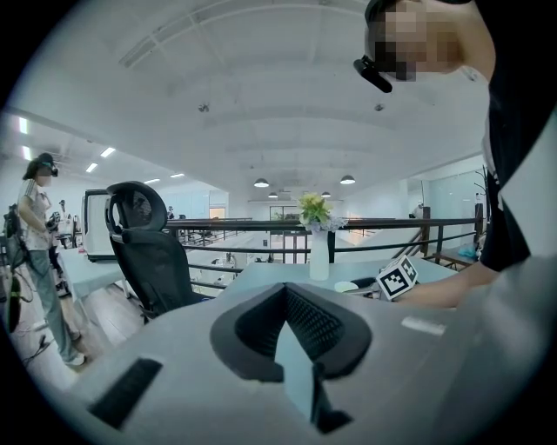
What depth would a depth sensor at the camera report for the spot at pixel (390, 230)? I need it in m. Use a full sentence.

The depth of the spot at pixel (390, 230) is 2.5m.

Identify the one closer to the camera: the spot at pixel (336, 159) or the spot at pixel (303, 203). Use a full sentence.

Comparing the spot at pixel (336, 159) with the spot at pixel (303, 203), the nearer to the camera is the spot at pixel (303, 203).

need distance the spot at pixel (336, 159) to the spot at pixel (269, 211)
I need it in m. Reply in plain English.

Straight-line distance, the spot at pixel (336, 159) to the spot at pixel (269, 211): 4.3m.

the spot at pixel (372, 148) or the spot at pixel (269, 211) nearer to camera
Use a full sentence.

In the comparison between the spot at pixel (372, 148) and the spot at pixel (269, 211), the closer to the camera is the spot at pixel (372, 148).

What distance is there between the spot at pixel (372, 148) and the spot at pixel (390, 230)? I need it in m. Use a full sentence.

In the real scene, the spot at pixel (372, 148) and the spot at pixel (390, 230) are separated by 3.2m, point to point.

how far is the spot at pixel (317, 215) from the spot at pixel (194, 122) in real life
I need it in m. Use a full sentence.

The estimated distance from the spot at pixel (317, 215) to the spot at pixel (194, 122) is 3.9m.

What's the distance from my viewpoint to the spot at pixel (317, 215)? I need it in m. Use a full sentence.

Along the camera's viewing axis, the spot at pixel (317, 215) is 0.5m out.

